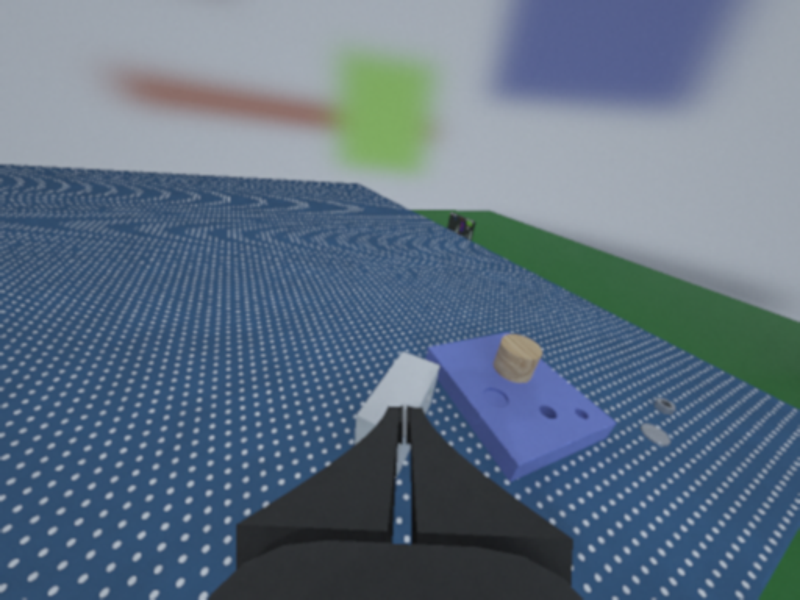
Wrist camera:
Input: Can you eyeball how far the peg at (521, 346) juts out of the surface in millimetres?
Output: 27
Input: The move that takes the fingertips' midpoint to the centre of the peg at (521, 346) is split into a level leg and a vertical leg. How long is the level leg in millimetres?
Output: 145
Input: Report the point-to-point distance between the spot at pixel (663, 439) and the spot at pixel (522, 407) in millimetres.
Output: 125
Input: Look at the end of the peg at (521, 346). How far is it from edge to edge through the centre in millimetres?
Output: 35
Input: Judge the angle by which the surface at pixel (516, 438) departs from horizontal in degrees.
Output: 0
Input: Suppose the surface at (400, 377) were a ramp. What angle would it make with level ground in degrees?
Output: 0
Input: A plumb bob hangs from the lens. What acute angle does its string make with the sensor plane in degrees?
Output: 29
